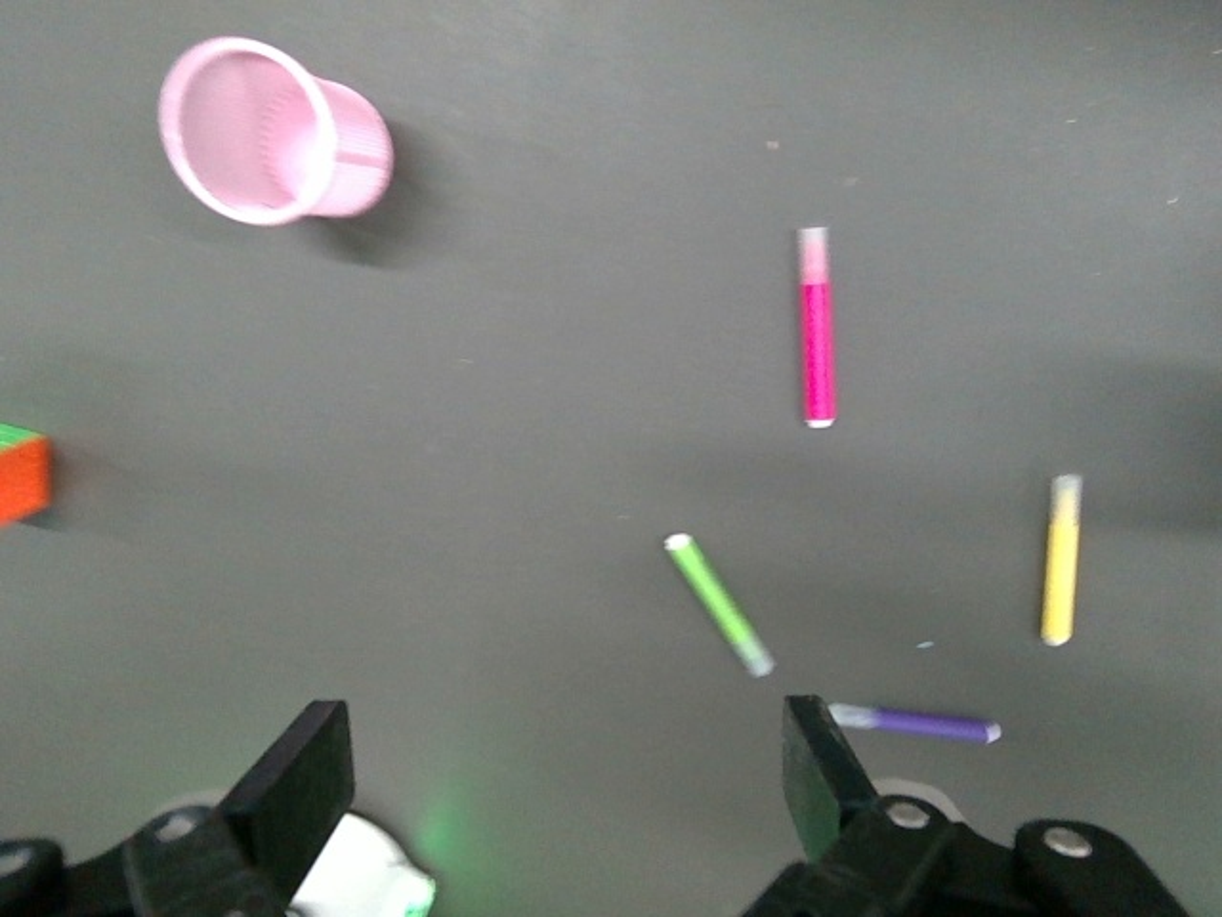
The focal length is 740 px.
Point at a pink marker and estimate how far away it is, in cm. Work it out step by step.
Location: (816, 281)
Edge pixels: (815, 228), (821, 426)
Apparent size = sqrt((821 - 815)^2 + (426 - 228)^2) = 198 px
Actual size: about 13.1 cm
Depth = focal length * actual size / apparent size = 740 * 13.1 / 198 = 49.0 cm
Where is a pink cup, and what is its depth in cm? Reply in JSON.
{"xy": [273, 144], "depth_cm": 47.4}
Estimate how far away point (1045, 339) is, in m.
0.492
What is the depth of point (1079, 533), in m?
0.533
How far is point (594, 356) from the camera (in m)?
0.512
